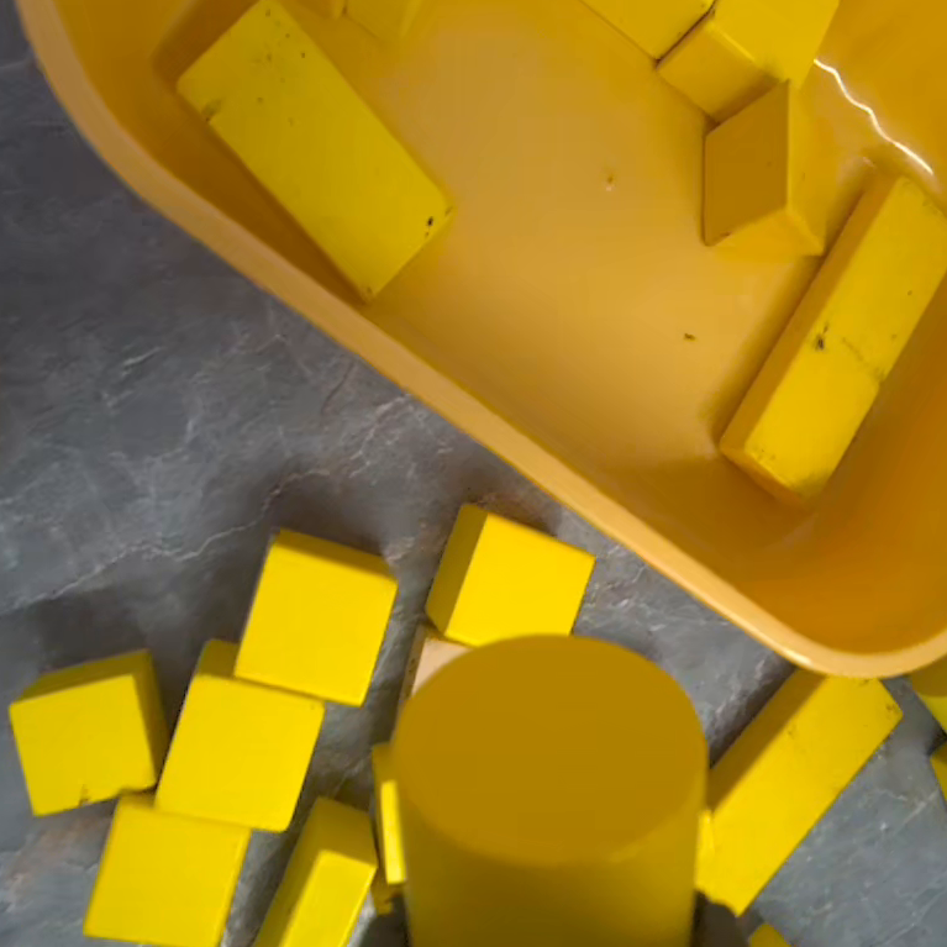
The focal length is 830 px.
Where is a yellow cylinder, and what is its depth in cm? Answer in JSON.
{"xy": [546, 741], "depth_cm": 7.4}
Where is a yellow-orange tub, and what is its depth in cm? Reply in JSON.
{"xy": [578, 335], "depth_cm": 23.0}
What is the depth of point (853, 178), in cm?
24.8
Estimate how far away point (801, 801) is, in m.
0.247
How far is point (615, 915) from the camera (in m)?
0.067
